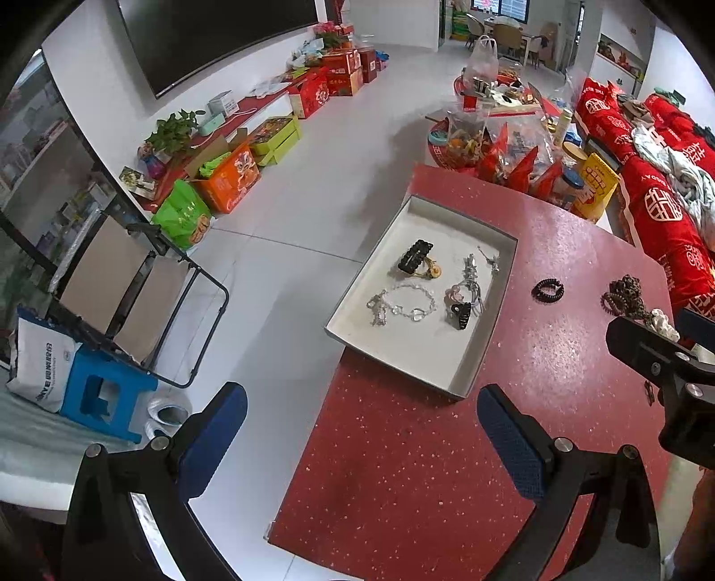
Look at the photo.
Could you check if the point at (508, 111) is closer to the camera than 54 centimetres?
nope
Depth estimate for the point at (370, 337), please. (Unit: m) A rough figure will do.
0.39 metres
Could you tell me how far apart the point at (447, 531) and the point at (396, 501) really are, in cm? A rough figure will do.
9 centimetres
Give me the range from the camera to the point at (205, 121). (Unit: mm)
1226 millimetres
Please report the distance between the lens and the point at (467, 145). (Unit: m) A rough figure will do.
0.74 metres
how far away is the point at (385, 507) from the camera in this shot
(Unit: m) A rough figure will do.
0.29 metres
